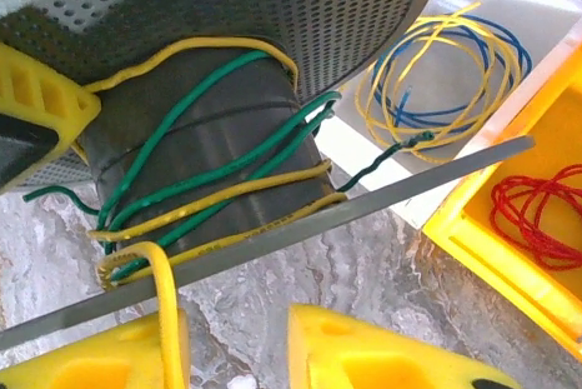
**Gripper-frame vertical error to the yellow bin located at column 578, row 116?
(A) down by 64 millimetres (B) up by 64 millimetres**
A

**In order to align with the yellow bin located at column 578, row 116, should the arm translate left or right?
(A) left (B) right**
B

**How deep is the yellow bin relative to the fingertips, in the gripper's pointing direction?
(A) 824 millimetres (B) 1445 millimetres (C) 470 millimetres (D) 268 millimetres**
D

